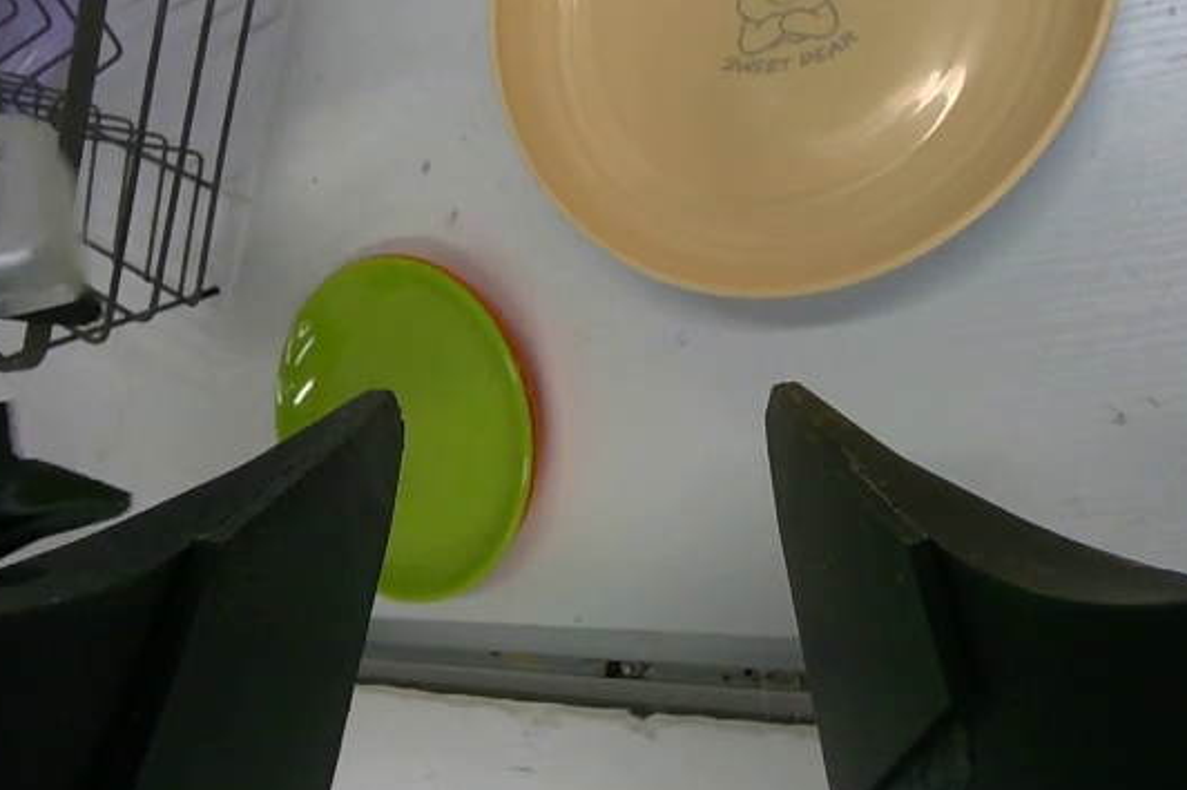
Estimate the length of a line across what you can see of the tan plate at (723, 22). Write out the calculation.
True span ~ 19.4 cm
Opposite edges: (496, 22), (1110, 22)
Span in pixels = 1110 - 496 = 614 px
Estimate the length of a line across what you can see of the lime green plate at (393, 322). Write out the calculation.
True span ~ 14.7 cm
Opposite edges: (325, 281), (501, 555)
Span in pixels = sqrt((501 - 325)**2 + (555 - 281)**2) = 326 px
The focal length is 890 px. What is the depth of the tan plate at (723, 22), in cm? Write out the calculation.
Distance = focal length * true span / span in pixels = 890 * 19.4 / 614 = 28.1 cm
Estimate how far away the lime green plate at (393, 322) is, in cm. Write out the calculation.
Distance = focal length * true span / span in pixels = 890 * 14.7 / 326 = 40.1 cm
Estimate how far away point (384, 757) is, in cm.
42.3
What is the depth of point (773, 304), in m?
0.321
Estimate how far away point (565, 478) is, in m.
0.368
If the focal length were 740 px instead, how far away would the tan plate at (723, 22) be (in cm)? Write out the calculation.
Distance = focal length * true span / span in pixels = 740 * 19.4 / 614 = 23.4 cm
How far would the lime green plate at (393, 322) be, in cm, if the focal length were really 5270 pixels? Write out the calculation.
Distance = focal length * true span / span in pixels = 5270 * 14.7 / 326 = 237.6 cm
